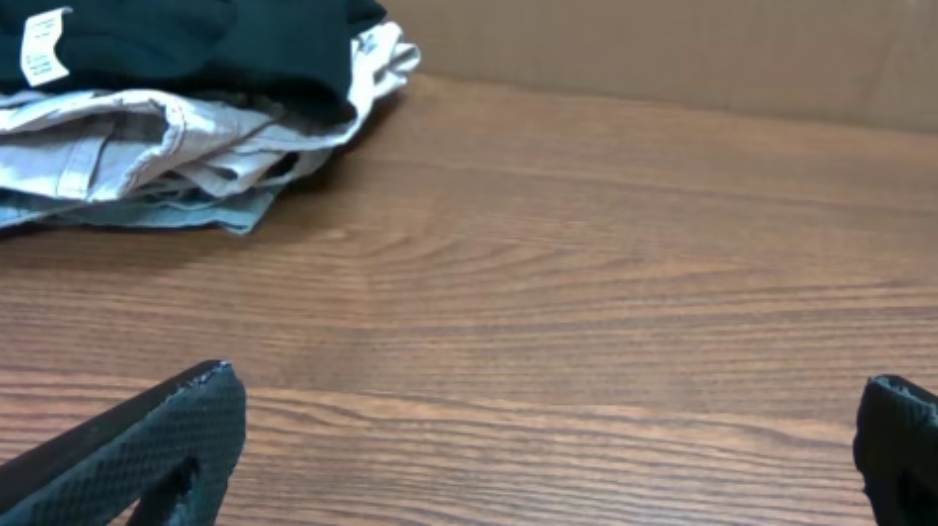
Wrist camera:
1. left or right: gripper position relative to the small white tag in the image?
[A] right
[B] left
[A] right
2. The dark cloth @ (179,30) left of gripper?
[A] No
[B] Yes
[B] Yes
